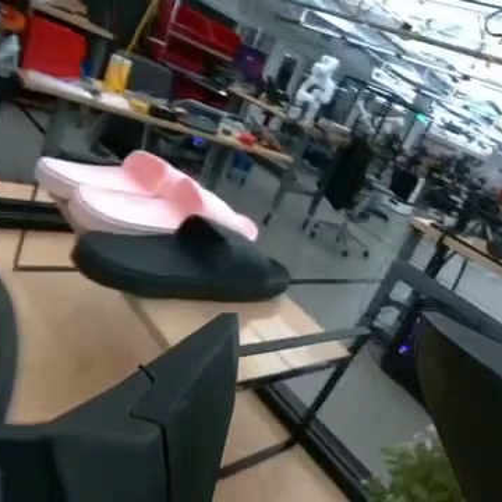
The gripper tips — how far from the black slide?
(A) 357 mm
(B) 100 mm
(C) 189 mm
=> (A) 357 mm
